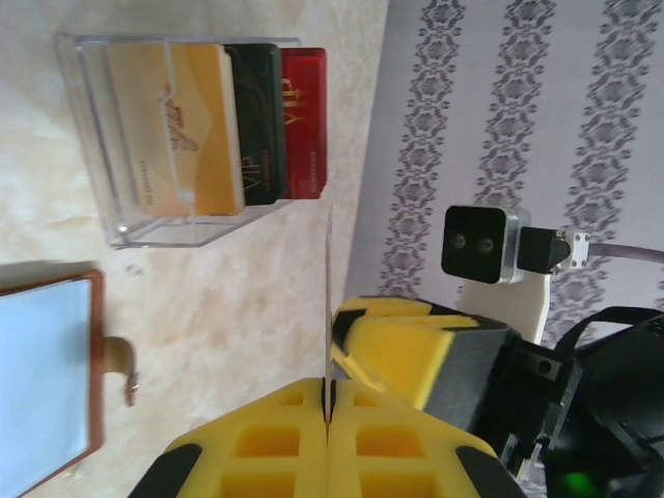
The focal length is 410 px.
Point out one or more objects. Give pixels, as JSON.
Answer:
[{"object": "clear stand", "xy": [197, 135]}]

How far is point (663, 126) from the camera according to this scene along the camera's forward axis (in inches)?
22.49

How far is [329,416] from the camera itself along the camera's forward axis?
7.2 centimetres

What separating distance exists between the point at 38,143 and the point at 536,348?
0.25 m

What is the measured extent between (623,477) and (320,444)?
0.819 ft

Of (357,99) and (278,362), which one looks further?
(357,99)

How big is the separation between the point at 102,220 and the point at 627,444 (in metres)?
0.31

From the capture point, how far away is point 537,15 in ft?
2.05

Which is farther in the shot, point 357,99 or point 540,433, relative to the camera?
point 357,99

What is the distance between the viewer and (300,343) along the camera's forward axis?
1.679ft

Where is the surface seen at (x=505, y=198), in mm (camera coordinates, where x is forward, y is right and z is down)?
(647, 287, -86)

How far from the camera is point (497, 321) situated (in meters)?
0.20

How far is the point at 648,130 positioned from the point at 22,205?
735 millimetres

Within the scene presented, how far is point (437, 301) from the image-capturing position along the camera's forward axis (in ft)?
2.25

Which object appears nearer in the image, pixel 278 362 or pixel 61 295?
pixel 61 295

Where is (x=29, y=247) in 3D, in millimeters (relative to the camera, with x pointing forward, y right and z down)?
(182, -133, -2)

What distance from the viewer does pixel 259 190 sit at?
9.71 inches

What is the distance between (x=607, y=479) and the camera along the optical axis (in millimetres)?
227
